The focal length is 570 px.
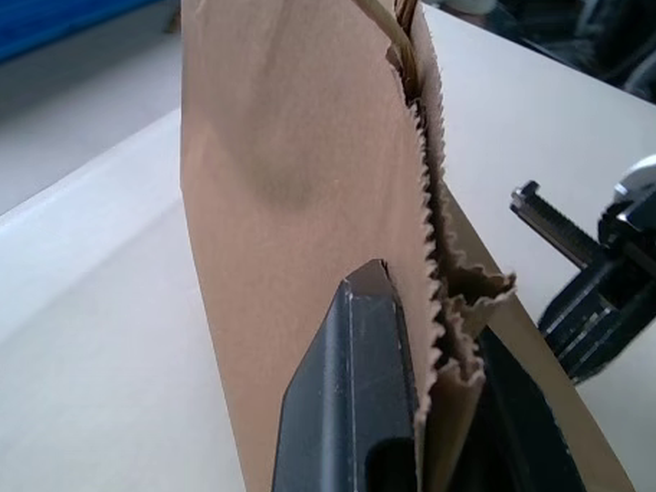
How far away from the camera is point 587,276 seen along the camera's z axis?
0.661 ft

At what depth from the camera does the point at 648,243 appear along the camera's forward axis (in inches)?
7.31

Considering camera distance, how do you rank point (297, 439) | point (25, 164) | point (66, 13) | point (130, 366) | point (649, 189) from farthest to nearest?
1. point (66, 13)
2. point (25, 164)
3. point (130, 366)
4. point (649, 189)
5. point (297, 439)

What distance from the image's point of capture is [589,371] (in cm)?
19.4

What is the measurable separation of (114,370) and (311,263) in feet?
0.50

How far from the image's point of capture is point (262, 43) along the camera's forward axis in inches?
5.66

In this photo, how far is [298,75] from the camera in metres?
0.13

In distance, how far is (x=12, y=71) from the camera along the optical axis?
379 mm

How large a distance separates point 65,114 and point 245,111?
0.816 ft

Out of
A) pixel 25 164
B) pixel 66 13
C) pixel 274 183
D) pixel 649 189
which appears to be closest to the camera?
pixel 274 183

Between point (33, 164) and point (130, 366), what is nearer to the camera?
point (130, 366)

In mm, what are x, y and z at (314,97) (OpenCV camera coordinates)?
(-3, -31, 119)

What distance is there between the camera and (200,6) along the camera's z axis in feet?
0.64

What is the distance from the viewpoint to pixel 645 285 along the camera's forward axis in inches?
7.54

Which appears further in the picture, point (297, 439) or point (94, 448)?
point (94, 448)

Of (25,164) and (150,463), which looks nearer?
(150,463)

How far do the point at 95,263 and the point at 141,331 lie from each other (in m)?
0.05

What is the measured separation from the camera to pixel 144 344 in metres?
0.25

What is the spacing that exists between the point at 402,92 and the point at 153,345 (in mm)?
198

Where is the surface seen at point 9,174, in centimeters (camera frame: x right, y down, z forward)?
(-17.1, -3.8, 30.7)

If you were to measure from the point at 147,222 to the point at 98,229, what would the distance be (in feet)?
0.08

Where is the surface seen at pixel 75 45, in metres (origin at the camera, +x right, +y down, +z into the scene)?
(-0.186, -0.148, 0.421)

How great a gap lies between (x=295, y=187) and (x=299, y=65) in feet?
0.09
